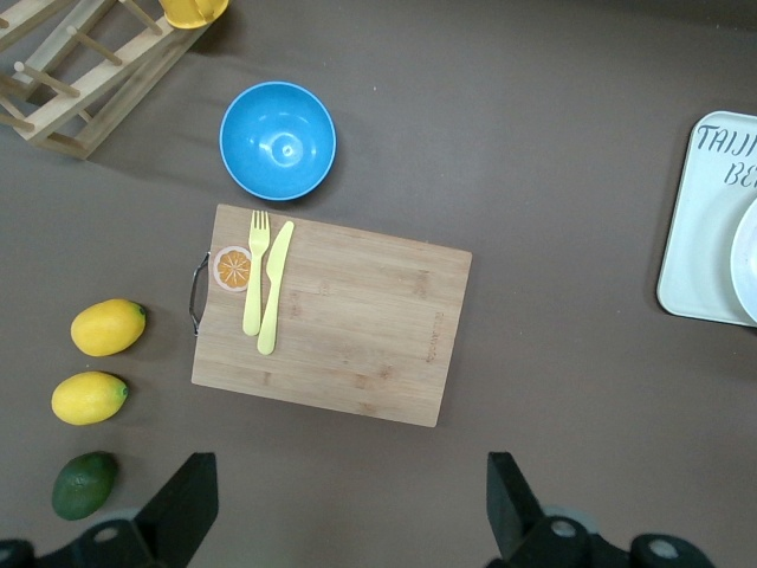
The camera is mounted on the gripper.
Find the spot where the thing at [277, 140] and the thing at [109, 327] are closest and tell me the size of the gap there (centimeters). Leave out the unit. 19.9
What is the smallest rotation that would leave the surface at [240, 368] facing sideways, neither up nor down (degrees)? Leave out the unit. 89
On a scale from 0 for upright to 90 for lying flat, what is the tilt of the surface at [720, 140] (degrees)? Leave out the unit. 89
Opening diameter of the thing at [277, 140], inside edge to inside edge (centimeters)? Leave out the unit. 12.4
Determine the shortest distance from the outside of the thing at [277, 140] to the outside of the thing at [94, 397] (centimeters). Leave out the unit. 29.0
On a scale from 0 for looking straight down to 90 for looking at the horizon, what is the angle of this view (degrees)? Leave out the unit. 5
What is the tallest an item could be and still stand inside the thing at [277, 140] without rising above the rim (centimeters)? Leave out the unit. 3.7
